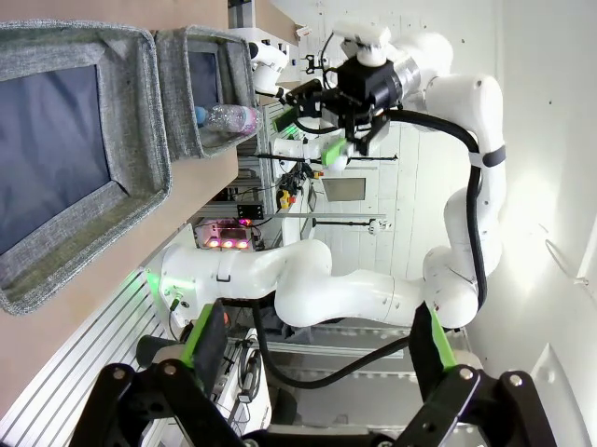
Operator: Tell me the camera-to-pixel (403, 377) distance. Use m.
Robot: 2.81
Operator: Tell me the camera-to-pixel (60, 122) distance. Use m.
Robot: 0.35
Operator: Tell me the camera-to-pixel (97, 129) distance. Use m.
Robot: 0.40
